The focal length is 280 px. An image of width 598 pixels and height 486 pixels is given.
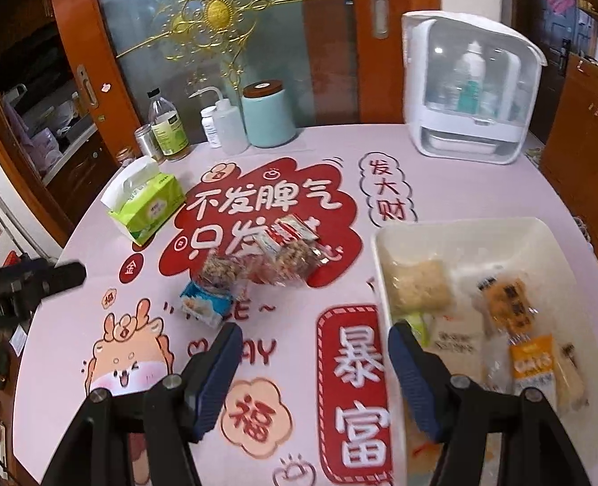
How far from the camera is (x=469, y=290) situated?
29.5 cm

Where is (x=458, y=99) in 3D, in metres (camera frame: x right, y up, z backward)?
(0.293, 0.276, -0.397)

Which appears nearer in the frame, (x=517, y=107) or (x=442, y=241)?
(x=442, y=241)

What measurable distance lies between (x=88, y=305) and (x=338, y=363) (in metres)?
0.435

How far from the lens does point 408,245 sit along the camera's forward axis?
290 millimetres

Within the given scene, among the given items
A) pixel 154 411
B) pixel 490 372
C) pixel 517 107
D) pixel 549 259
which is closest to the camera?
pixel 154 411

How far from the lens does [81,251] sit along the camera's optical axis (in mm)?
472

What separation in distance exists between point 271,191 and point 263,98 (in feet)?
0.661

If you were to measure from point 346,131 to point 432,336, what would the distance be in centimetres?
49.5

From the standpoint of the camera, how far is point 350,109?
0.621m

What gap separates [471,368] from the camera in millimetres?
192

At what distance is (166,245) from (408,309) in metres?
0.389

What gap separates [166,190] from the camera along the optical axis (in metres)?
0.448

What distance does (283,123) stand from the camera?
0.546 metres

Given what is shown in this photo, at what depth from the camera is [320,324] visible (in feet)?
1.010

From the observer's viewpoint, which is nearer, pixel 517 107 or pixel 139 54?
pixel 517 107

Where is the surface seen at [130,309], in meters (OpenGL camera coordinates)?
(-0.264, -0.099, -0.357)
